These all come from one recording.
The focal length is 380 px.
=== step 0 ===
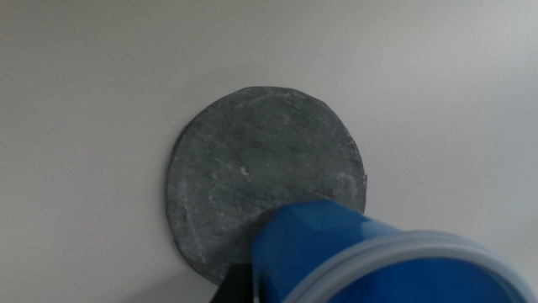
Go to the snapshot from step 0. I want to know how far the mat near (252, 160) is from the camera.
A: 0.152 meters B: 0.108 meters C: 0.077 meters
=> A: 0.152 meters
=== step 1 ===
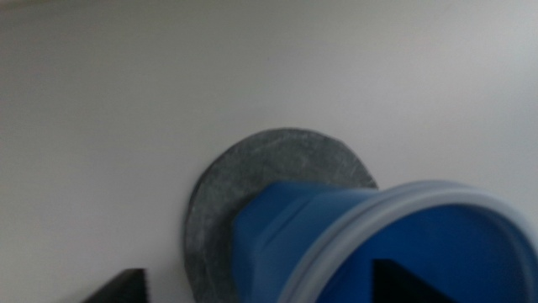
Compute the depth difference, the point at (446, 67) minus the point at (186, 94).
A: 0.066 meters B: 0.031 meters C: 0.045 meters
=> B: 0.031 meters
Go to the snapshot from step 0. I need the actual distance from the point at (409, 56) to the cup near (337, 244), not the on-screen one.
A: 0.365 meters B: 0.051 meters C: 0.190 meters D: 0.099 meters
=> D: 0.099 meters
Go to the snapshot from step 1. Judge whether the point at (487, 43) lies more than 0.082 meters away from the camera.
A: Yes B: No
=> A: Yes
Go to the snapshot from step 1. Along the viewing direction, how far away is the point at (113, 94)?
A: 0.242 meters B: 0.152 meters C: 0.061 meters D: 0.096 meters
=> B: 0.152 meters
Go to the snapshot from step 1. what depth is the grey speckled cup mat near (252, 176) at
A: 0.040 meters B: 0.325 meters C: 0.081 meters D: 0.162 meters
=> D: 0.162 meters
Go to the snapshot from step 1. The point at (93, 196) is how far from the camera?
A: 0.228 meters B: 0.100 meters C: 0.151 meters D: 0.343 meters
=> C: 0.151 meters
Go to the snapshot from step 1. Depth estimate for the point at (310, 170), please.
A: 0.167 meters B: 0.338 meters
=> A: 0.167 meters
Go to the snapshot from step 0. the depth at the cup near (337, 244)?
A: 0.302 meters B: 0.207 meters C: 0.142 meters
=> C: 0.142 meters
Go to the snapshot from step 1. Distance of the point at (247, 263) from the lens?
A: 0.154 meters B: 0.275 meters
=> A: 0.154 meters
